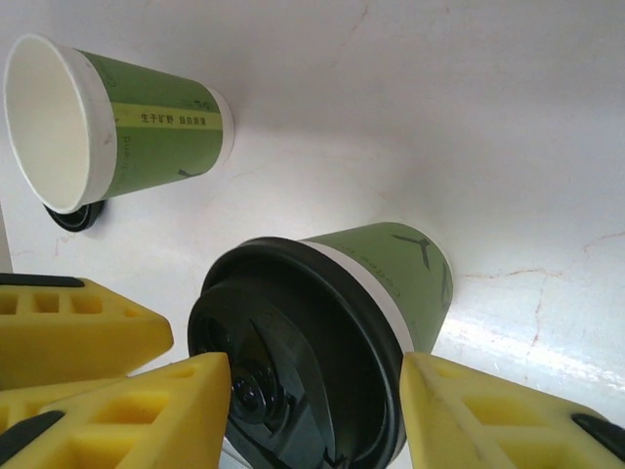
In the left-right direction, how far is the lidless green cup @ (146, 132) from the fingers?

The left/right displacement of the lidless green cup @ (146, 132) relative to the tool tip is 0.090 meters left.

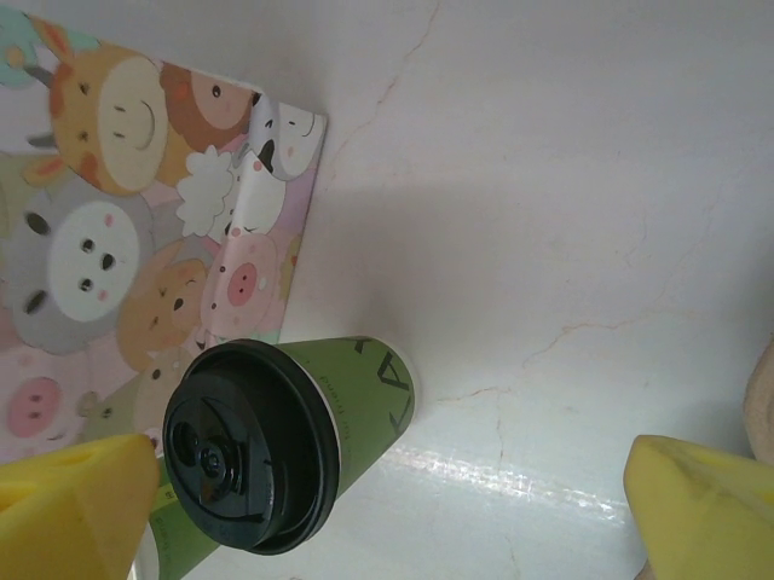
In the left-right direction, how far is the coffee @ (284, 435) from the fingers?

The left/right displacement of the coffee @ (284, 435) relative to the tool tip is 0.038 meters left.

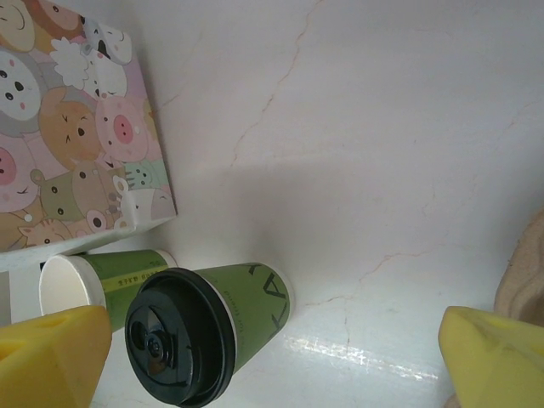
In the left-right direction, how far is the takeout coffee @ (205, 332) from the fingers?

The left/right displacement of the takeout coffee @ (205, 332) relative to the tool tip is 0.040 meters left.

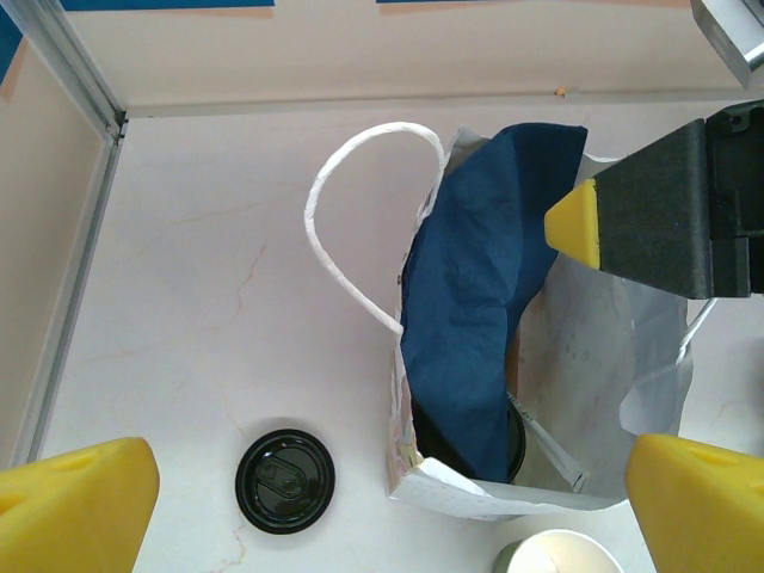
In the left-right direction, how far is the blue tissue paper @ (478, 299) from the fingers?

The left/right displacement of the blue tissue paper @ (478, 299) relative to the tool tip is 0.058 meters right.

